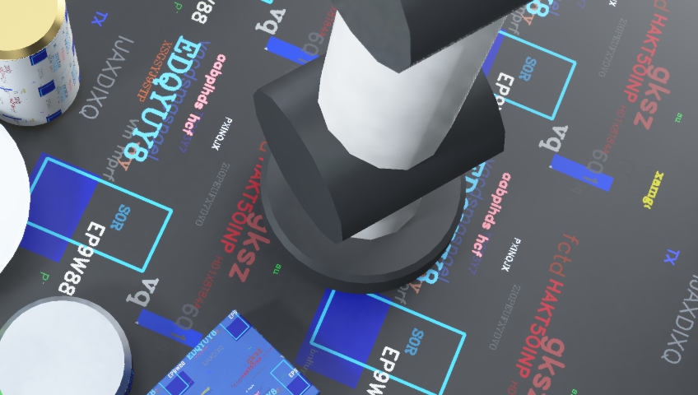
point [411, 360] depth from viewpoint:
43.4 inches
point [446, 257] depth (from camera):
44.3 inches
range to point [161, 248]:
43.9 inches
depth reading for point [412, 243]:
42.9 inches
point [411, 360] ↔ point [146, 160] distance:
8.4 inches
